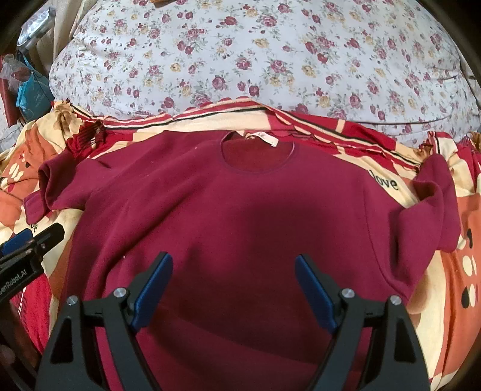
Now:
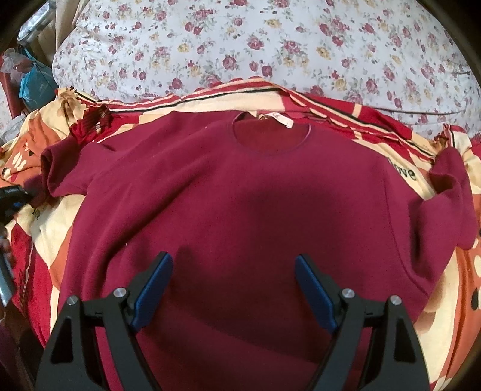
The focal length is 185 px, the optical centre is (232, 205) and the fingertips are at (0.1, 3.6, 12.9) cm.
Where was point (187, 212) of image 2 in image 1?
[180, 227]
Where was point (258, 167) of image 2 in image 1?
[244, 185]
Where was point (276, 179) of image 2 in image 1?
[261, 196]
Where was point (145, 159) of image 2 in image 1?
[140, 177]
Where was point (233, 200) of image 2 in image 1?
[221, 216]
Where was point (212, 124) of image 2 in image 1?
[202, 144]
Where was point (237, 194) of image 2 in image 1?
[226, 210]
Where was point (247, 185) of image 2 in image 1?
[235, 202]
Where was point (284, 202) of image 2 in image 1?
[268, 216]
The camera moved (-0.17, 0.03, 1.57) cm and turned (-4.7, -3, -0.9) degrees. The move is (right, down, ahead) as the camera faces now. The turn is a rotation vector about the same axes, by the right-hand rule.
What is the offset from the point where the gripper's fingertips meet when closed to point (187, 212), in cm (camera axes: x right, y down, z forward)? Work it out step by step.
Match in image 1: (180, 227)
Lens distortion: small
Corrected for the turn = (180, 227) rotated by (4.7, 3, 0.9) degrees = (190, 211)
Shift in x = 190 − 187 = 3 px, too small to triangulate
Depth ≈ 14.8 cm
Right of the camera = (x − centre x) × depth ÷ focal length = (187 − 232) × 14.8 ÷ 185 = -3.6 cm
Down from the camera = (y − centre y) × depth ÷ focal length = (212 − 205) × 14.8 ÷ 185 = 0.6 cm
Offset = (right, down, depth) − fingertips = (-3.6, 0.6, 14.8) − (0.1, 3.6, 12.9) = (-3.7, -3.0, 1.9) cm
Between the fingers? no
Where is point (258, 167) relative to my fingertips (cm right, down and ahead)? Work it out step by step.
Match in image 1: (244, 185)
Lens distortion: small
Corrected for the turn = (244, 185) rotated by (4.7, 3, 0.9) degrees = (254, 170)
Shift in x = 254 − 258 = -4 px, too small to triangulate
Depth ≈ 17.4 cm
Right of the camera = (x − centre x) × depth ÷ focal length = (258 − 232) × 17.4 ÷ 185 = 2.4 cm
Down from the camera = (y − centre y) × depth ÷ focal length = (167 − 205) × 17.4 ÷ 185 = -3.6 cm
Offset = (right, down, depth) − fingertips = (2.4, -3.6, 17.4) − (0.1, 3.6, 12.9) = (2.3, -7.2, 4.5) cm
Between the fingers? no
